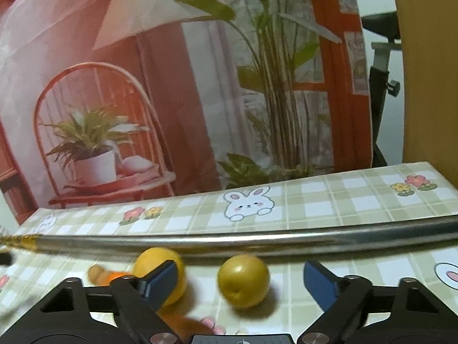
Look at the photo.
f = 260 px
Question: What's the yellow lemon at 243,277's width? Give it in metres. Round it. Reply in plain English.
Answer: The real-world width of the yellow lemon at 243,277 is close to 0.05 metres.

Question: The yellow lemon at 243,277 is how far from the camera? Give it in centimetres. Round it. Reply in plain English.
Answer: Seen from the camera, the yellow lemon at 243,277 lies at a depth of 22 centimetres.

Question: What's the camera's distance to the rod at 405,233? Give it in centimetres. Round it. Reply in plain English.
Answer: In camera coordinates, the rod at 405,233 has a depth of 25 centimetres.

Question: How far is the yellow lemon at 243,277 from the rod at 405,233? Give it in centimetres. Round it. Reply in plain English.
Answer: The direct distance between the yellow lemon at 243,277 and the rod at 405,233 works out to 18 centimetres.

